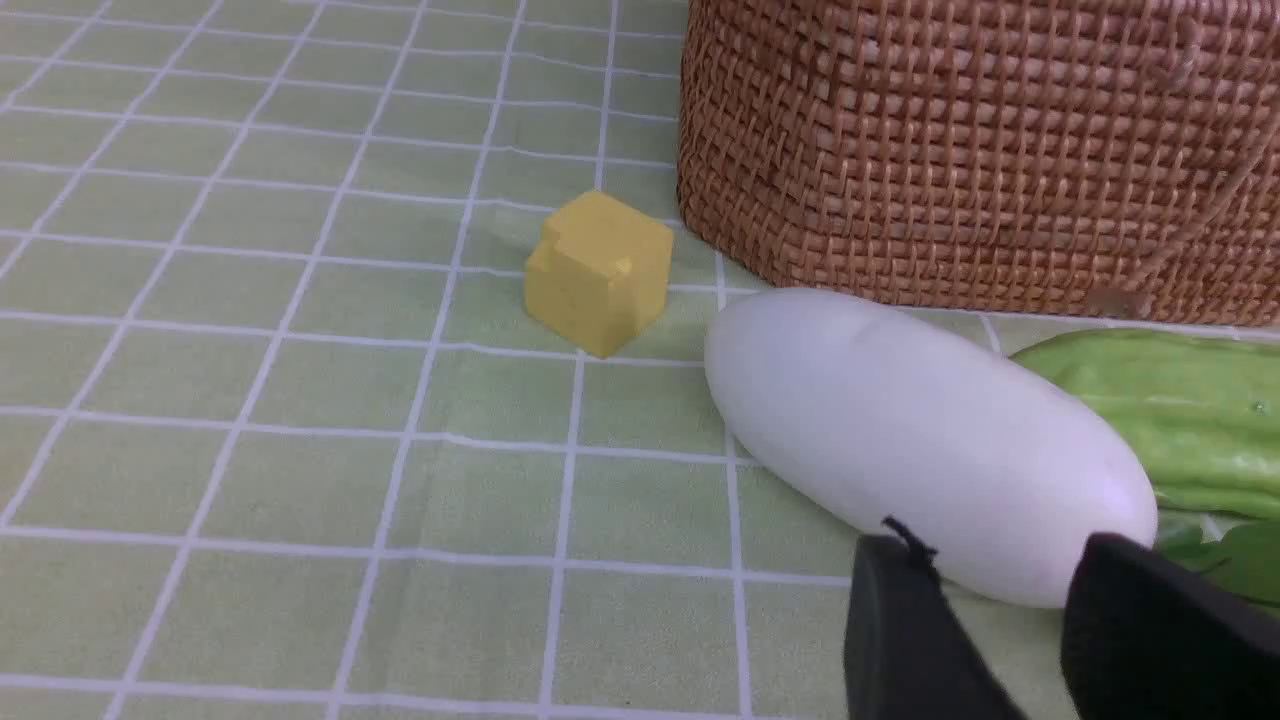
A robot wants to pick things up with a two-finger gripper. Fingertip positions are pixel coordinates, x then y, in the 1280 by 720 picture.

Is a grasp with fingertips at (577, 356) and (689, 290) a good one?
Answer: Yes

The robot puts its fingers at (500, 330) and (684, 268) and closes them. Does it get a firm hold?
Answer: Yes

